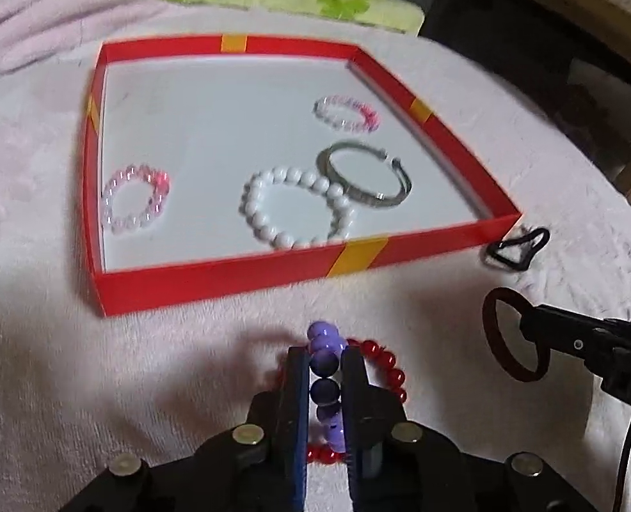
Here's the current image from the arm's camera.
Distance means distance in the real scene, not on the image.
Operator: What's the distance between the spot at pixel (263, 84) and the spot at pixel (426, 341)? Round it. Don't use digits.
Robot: ten inches
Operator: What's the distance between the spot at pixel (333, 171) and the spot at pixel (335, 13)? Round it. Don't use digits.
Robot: nineteen inches
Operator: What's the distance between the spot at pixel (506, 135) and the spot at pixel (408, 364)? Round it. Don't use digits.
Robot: fourteen inches
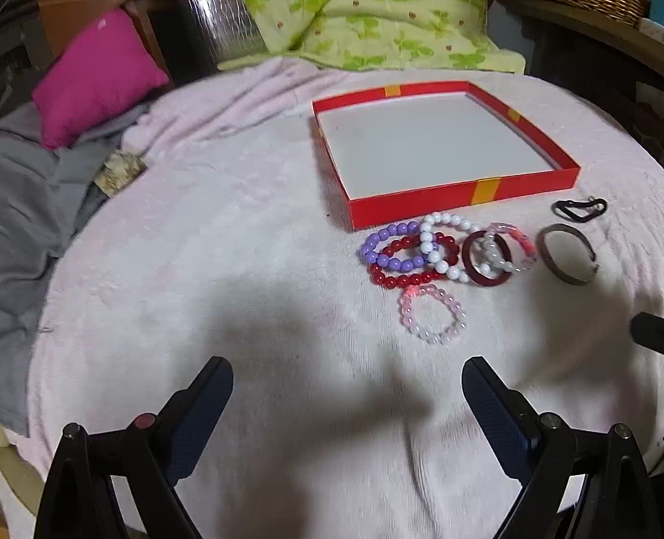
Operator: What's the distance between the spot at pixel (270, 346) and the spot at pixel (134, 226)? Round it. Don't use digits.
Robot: twelve inches
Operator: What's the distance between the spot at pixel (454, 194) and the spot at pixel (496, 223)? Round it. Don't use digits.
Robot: two inches
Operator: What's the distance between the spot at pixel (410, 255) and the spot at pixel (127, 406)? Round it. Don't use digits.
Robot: eleven inches
